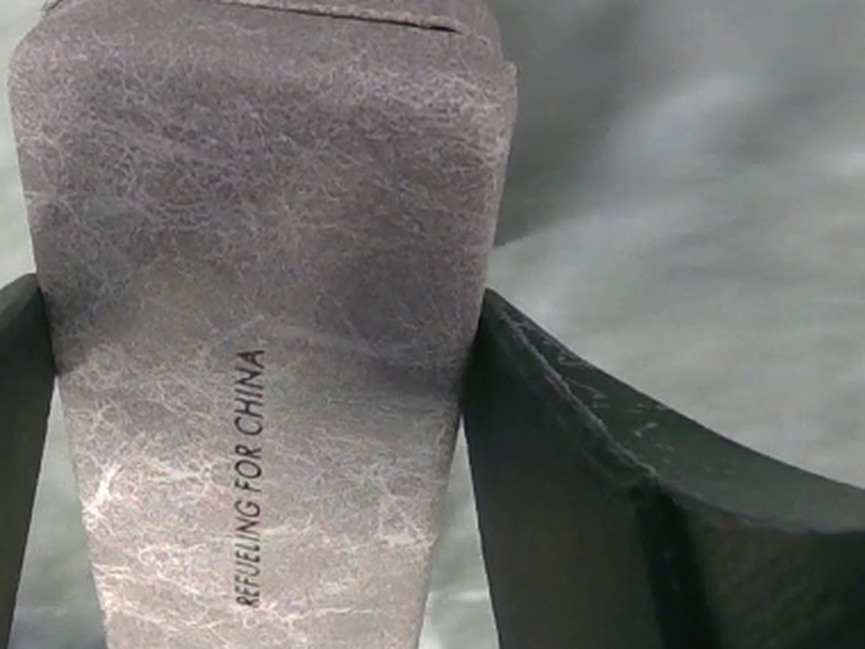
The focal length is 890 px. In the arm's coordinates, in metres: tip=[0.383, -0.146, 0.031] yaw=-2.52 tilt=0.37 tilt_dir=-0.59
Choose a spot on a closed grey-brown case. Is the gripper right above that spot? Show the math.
Closed grey-brown case: pixel (260, 399)
Going straight down, the gripper lands at: (266, 303)
Offset right in the image ≈ 0.003 m
Offset up in the image ≈ -0.003 m
Image right, in the arm's axes = (cos(yaw), sin(yaw)) = (cos(-2.52), sin(-2.52)) = (-0.813, -0.582)
Image up, in the arm's axes = (-sin(yaw), cos(yaw)) = (0.582, -0.813)
Move = offset right · image right + offset up · image up = 0.003 · (-0.813, -0.582) + (-0.003) · (0.582, -0.813) = (-0.004, 0.001) m
Target = tip + move = (0.383, -0.146) + (-0.004, 0.001) = (0.379, -0.145) m
Distance to move = √((-0.004)² + 0.001²) = 0.004 m
Lined up (within 0.02 m)? 0.004 < 0.02, so yes
